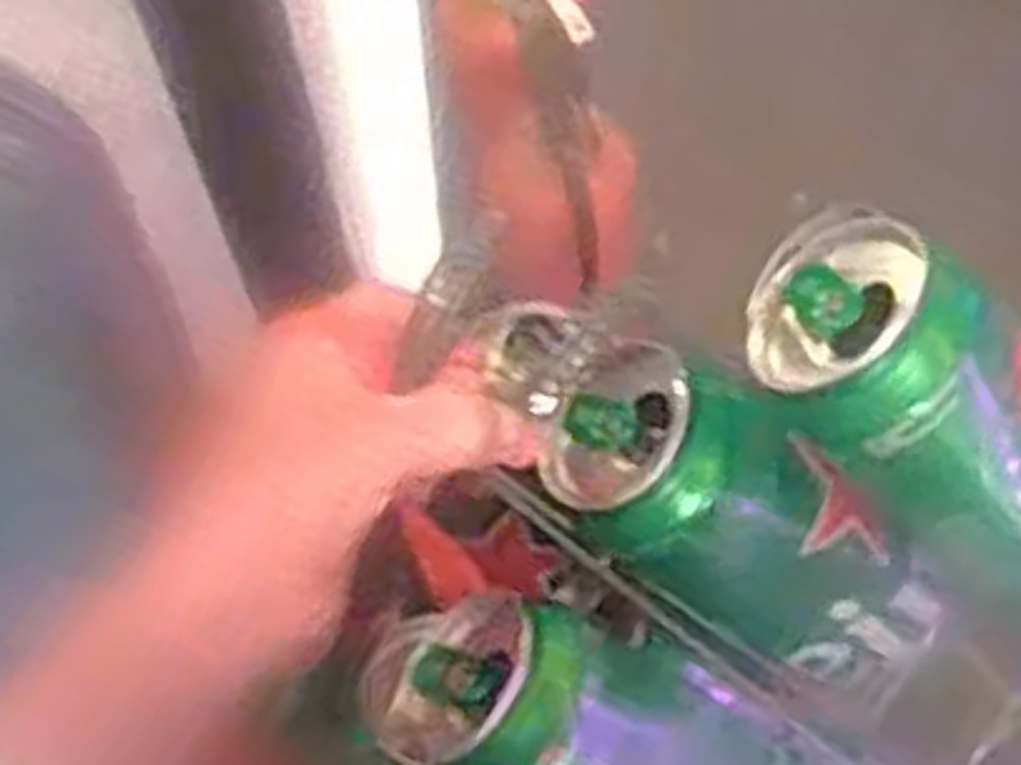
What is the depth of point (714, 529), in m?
0.484
